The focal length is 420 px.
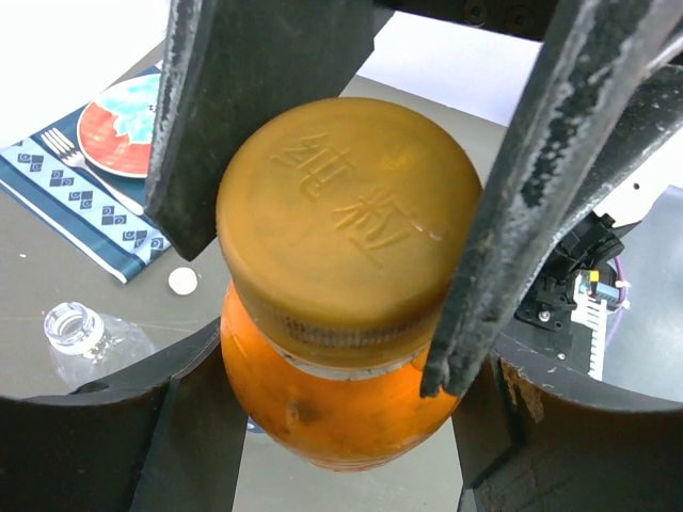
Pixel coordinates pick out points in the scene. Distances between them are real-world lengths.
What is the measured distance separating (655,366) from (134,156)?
2.475 ft

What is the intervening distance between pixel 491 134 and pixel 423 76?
0.161 m

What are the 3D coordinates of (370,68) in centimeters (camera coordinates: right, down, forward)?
(4.4, -34.7, 76.7)

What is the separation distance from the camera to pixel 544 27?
9.0 cm

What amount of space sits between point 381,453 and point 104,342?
10.81 inches

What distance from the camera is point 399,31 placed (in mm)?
702

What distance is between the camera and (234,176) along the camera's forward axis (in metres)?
0.062

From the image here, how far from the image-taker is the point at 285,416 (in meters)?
0.084

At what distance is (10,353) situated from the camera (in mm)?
456

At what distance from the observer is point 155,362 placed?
90 mm

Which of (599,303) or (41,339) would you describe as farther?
(599,303)

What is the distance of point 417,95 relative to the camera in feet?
2.509

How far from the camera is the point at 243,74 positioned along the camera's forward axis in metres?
0.063

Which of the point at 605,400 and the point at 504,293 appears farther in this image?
the point at 605,400

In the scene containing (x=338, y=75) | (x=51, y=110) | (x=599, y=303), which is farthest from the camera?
(x=51, y=110)

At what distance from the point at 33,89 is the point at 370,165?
757 millimetres

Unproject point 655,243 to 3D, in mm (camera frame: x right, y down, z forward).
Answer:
(467, -19, 623)

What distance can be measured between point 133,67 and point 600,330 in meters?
0.847

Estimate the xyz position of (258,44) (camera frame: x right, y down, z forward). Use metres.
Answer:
(-0.013, -0.032, 0.063)

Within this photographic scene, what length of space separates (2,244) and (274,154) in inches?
24.66

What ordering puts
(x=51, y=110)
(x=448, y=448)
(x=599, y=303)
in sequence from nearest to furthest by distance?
(x=448, y=448) → (x=599, y=303) → (x=51, y=110)

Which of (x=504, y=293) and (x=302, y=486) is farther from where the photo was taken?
(x=302, y=486)

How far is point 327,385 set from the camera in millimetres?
81
